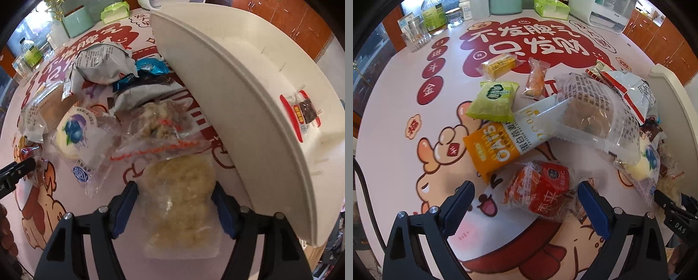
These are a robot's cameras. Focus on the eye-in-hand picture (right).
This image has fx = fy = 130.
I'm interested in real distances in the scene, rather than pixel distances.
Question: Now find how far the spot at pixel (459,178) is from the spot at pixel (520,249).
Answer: 0.099m.

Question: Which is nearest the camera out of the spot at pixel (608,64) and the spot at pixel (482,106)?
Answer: The spot at pixel (482,106).

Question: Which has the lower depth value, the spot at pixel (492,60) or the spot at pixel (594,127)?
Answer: The spot at pixel (594,127).

